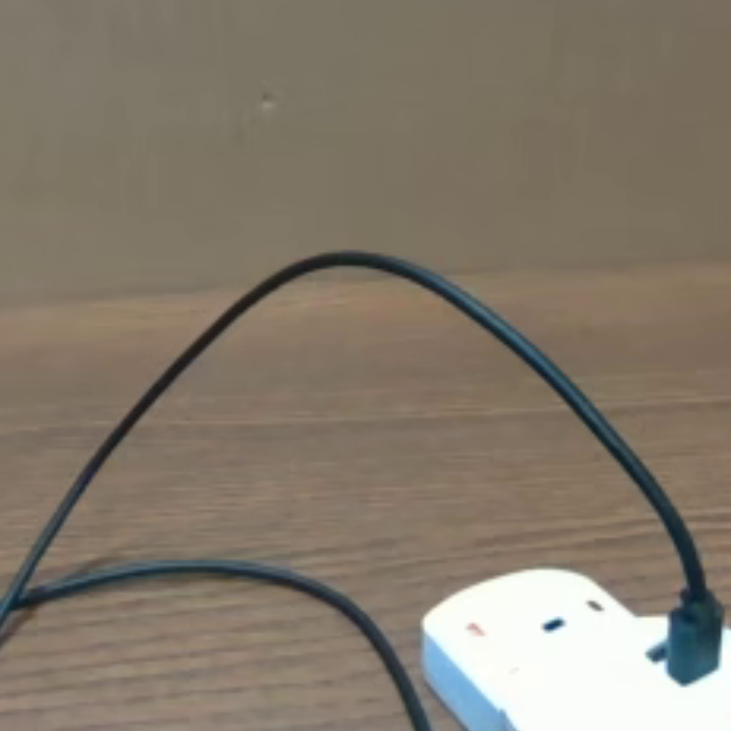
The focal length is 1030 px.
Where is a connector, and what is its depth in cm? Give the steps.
Location: (694, 618)
Edge pixels: (694, 596), (694, 678)
Span in pixels = 678 - 596 = 82 px
Real span ~ 2.1 cm
Depth = focal length * real span / span in pixels = 1030 * 2.1 / 82 = 26.4 cm
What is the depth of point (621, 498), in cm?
41.2
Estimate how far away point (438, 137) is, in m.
0.593
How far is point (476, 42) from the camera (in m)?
0.571
